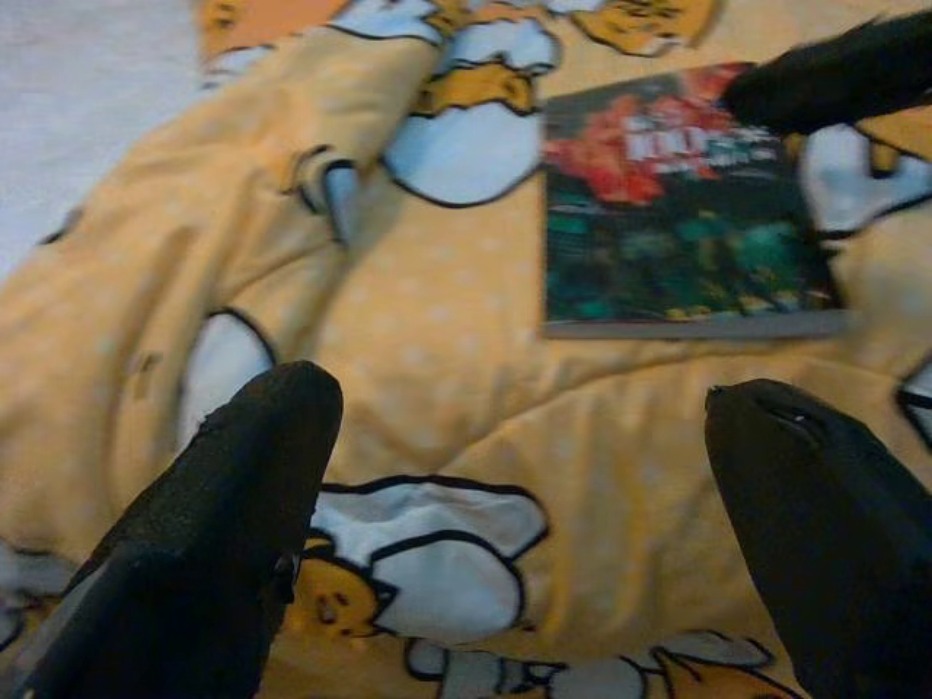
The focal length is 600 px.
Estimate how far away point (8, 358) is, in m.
0.337
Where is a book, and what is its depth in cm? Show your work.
Location: (680, 239)
Edges: (546, 200), (804, 200)
Apparent size = 804 - 546 = 258 px
Real size: about 13.8 cm
Depth = focal length * real size / apparent size = 600 * 13.8 / 258 = 32.1 cm
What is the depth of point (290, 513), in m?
0.082
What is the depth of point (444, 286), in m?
0.327
